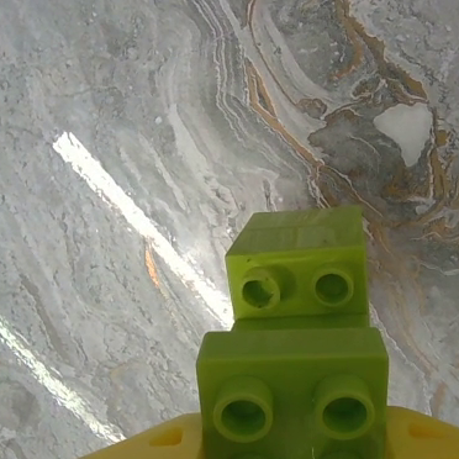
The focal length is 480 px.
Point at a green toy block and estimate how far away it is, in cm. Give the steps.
Pixel: (291, 399)
Opposite edges: (204, 437), (384, 437)
Apparent size = 384 - 204 = 180 px
Actual size ≈ 3.0 cm
Depth = focal length · actual size / apparent size = 480 · 3.0 / 180 = 8.0 cm
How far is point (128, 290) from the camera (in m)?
0.201
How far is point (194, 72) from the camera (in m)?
0.169
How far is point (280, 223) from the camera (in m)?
0.128
